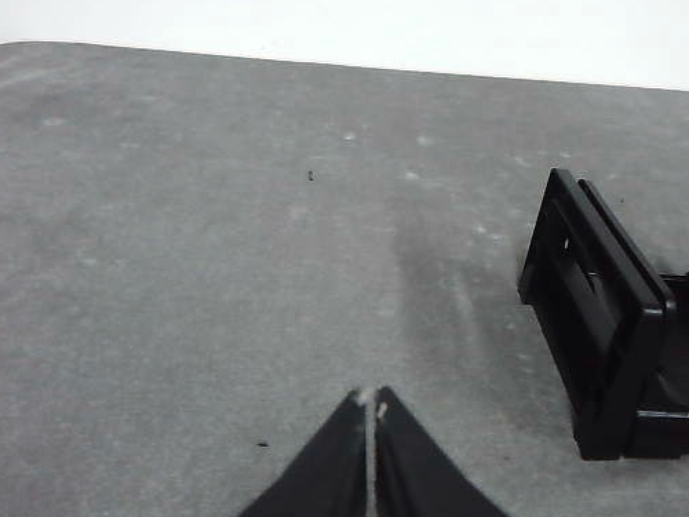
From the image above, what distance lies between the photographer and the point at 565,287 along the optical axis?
299mm

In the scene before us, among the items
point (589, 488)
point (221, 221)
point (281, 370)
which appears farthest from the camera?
point (221, 221)

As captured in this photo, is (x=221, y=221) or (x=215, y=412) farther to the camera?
(x=221, y=221)

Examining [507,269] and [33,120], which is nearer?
[507,269]

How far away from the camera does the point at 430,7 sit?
673mm

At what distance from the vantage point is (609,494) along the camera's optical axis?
0.810 ft

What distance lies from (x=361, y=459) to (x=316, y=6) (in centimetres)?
64.9

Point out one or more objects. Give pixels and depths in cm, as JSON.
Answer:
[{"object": "rack", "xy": [652, 342], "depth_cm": 22.5}]

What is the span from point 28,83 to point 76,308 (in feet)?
1.179

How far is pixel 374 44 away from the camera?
2.283ft

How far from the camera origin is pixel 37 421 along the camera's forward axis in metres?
0.265

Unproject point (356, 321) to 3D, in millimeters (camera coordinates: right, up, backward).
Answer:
(6, -33, -329)

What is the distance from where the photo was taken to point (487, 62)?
2.311 feet

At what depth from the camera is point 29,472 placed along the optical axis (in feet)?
0.800

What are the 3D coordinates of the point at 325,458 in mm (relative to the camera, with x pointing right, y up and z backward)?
(-3, -30, -93)

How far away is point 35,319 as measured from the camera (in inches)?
12.51

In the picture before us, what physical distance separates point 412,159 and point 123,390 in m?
0.308

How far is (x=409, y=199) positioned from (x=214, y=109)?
22.2cm
